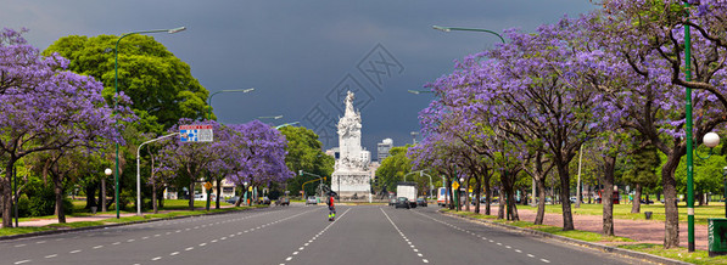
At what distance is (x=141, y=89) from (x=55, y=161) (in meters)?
25.4

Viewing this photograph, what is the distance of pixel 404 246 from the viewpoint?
90.7ft

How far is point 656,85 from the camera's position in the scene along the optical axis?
24.1m

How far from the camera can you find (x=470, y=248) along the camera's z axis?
87.4 feet

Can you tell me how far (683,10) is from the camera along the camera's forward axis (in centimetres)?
1757

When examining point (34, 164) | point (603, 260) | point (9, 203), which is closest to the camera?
point (603, 260)

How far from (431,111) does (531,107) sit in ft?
27.6

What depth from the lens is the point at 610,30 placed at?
2059 centimetres

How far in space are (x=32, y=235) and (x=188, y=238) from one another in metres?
8.89

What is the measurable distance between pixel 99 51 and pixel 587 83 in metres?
47.6

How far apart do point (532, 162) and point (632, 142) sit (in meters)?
20.8

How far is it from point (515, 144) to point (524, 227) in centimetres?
426

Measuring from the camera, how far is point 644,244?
26936 mm

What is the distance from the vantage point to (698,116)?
24.4m

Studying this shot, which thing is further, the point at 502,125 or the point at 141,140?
the point at 141,140

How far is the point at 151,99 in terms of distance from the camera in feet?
225

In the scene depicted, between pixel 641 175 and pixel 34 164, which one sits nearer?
pixel 34 164

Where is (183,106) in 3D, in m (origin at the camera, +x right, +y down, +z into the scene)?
(-15.19, -2.20, 70.53)

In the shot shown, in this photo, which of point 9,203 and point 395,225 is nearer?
point 9,203

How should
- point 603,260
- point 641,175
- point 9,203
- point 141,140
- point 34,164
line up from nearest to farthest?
point 603,260, point 9,203, point 34,164, point 141,140, point 641,175

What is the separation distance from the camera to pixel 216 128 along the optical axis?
235ft

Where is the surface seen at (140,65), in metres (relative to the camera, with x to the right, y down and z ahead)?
(-17.73, -5.38, 66.43)

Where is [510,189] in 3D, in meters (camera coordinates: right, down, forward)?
(8.96, 3.44, 51.79)
